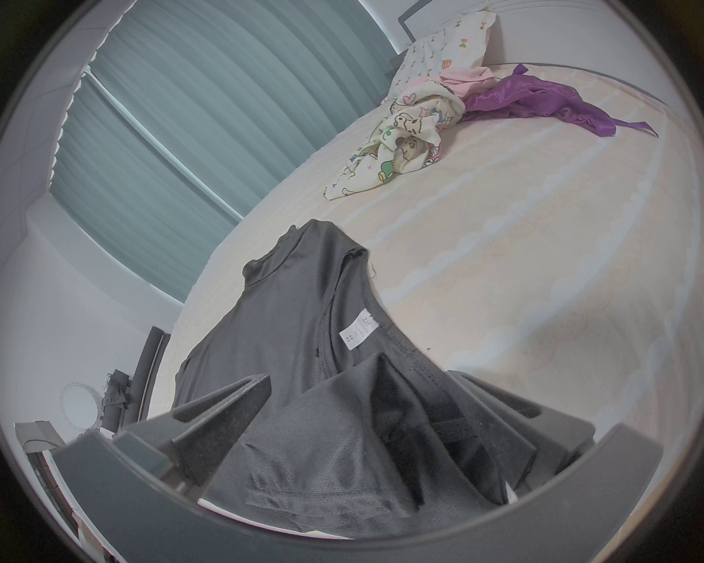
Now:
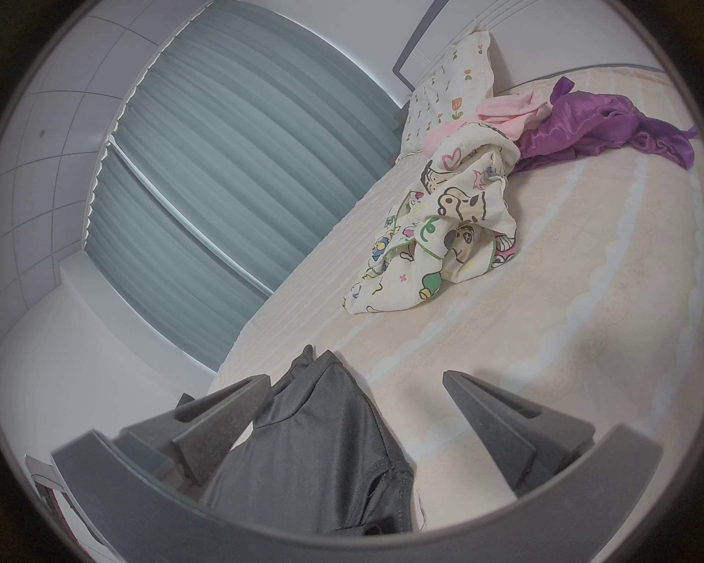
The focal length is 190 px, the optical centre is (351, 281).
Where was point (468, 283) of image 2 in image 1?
[409, 173]
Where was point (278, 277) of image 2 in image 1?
[248, 202]
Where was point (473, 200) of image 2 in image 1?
[415, 120]
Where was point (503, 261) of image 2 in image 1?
[432, 162]
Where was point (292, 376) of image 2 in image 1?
[278, 247]
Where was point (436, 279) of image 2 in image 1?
[389, 166]
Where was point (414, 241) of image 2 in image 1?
[379, 142]
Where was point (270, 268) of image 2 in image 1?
[242, 194]
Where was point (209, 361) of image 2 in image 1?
[176, 292]
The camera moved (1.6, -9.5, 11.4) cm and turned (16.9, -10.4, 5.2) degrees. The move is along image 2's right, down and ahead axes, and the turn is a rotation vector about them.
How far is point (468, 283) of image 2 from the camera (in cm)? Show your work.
Match in image 1: (409, 173)
Lens distortion: too large to triangulate
Estimated depth ≈ 15.9 cm
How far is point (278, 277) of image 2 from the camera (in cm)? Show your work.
Match in image 1: (248, 202)
Lens distortion: too large to triangulate
Estimated depth ≈ 154.9 cm
